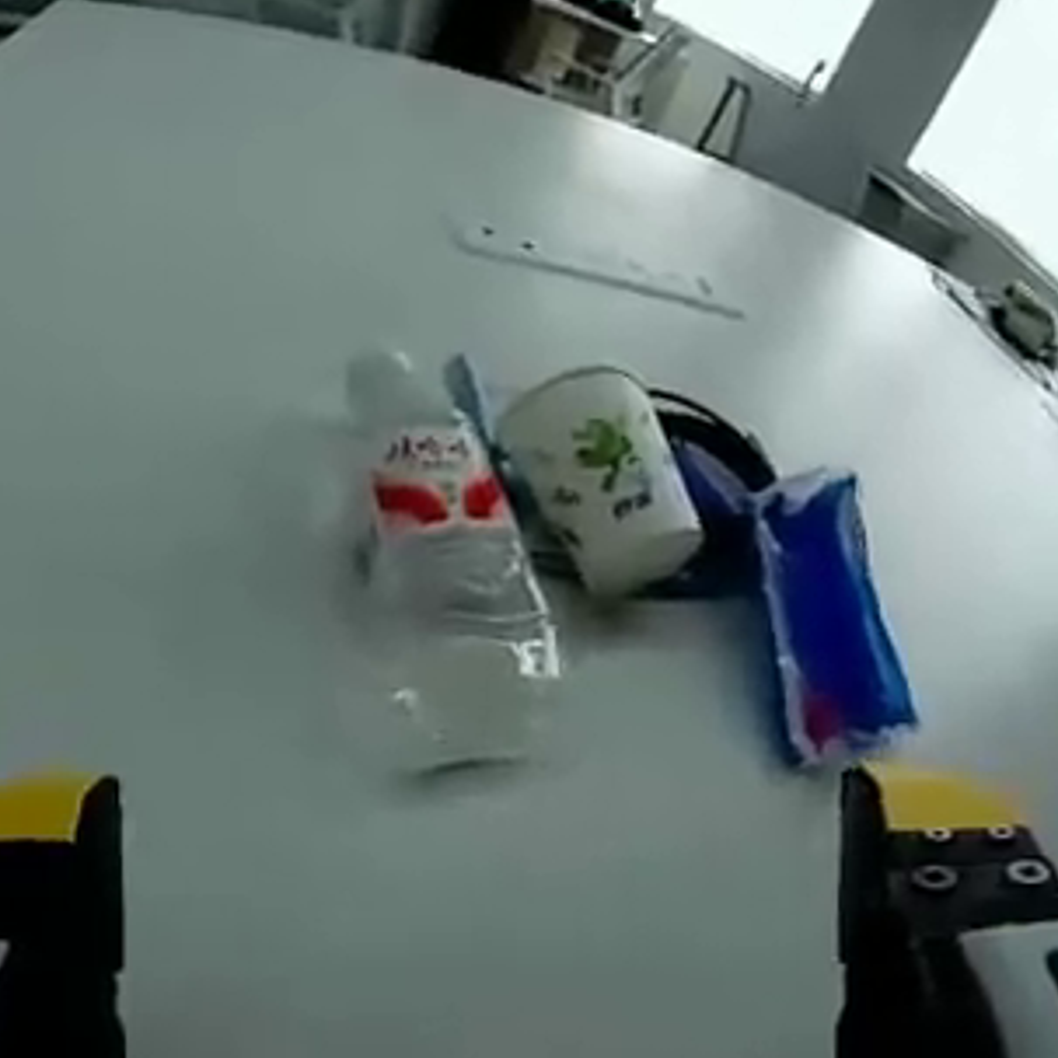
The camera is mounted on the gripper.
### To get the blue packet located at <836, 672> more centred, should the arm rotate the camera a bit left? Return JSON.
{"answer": "no"}

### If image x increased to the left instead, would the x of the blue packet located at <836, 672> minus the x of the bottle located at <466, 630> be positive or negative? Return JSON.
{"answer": "negative"}

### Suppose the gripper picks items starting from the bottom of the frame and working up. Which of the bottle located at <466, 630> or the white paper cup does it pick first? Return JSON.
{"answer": "the bottle"}

